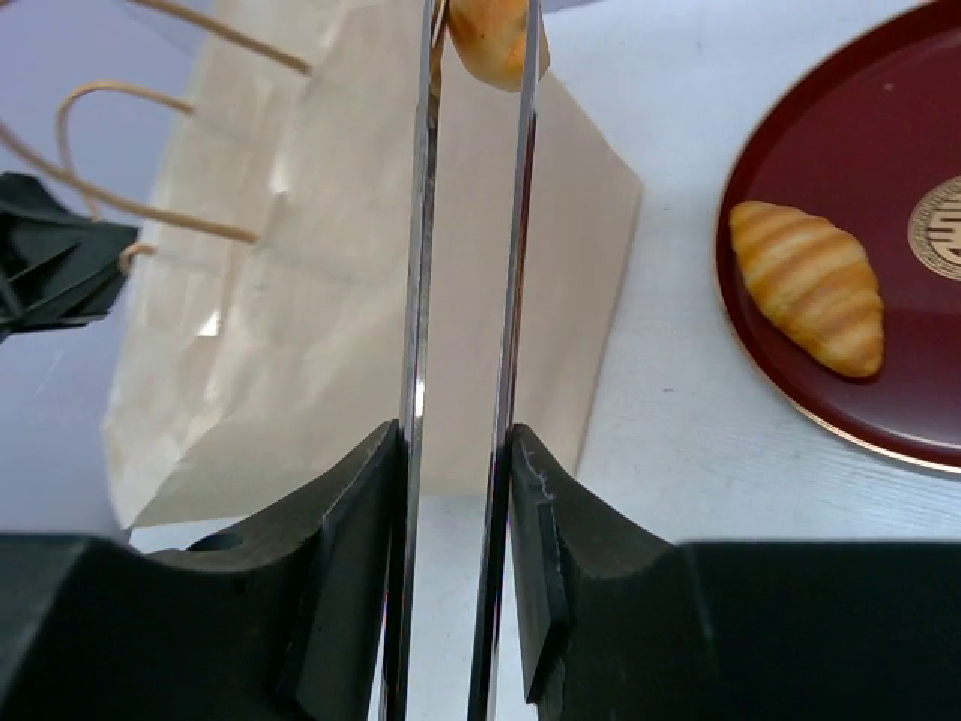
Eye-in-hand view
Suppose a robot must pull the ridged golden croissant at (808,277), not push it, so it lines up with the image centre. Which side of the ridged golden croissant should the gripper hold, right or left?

left

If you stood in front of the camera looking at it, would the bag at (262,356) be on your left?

no

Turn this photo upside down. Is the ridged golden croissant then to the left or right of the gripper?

left

